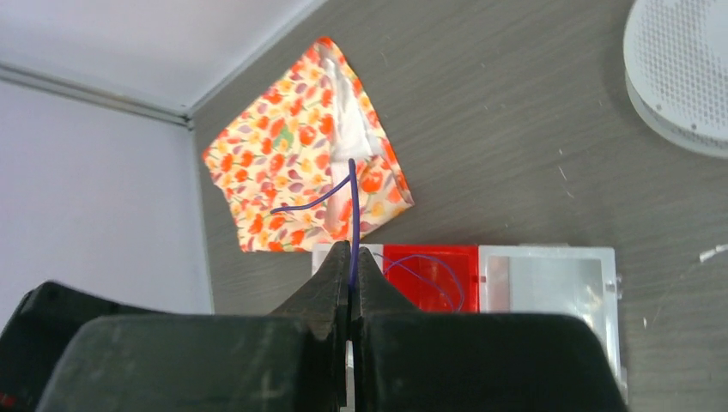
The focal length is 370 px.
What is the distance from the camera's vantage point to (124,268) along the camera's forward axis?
2.524 ft

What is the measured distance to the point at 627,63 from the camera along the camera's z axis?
33.3cm

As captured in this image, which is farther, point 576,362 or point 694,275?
point 694,275

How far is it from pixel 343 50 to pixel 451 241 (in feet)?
1.23

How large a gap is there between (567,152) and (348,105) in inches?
13.13

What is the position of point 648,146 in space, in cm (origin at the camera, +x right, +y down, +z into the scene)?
(29.4, -6.5, 37.3)

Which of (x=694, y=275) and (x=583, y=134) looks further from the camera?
(x=583, y=134)

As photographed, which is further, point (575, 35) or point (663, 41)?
point (575, 35)

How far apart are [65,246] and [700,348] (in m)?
0.95

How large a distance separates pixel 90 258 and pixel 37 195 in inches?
5.85

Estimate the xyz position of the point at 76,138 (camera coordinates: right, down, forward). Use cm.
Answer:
(-59.2, -15.1, 76.9)

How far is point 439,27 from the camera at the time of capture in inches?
20.67

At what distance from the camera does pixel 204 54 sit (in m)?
0.78

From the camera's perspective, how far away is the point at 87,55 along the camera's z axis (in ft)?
2.36

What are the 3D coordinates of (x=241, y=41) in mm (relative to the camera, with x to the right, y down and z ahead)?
(-244, -349, 763)

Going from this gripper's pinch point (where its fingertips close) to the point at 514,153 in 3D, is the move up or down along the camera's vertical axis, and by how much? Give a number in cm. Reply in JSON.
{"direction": "up", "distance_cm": 8.8}

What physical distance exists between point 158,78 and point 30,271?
0.46 m

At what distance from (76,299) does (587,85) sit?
1.645 ft

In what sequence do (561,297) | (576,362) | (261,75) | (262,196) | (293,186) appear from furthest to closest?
(261,75) > (262,196) > (293,186) > (561,297) > (576,362)

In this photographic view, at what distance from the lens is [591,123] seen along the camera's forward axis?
1.330 feet

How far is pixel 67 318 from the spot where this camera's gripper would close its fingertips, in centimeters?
17.9

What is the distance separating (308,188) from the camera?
623 millimetres

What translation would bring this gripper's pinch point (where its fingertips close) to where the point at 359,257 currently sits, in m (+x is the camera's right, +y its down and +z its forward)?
(0.003, -0.002, -0.022)

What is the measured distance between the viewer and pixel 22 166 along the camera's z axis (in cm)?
68.4

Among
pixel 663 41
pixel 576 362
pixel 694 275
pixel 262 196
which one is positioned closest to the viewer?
pixel 576 362

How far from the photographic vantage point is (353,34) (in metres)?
0.62

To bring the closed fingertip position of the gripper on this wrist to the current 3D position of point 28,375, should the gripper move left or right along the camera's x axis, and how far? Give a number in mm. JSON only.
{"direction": "left", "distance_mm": 169}
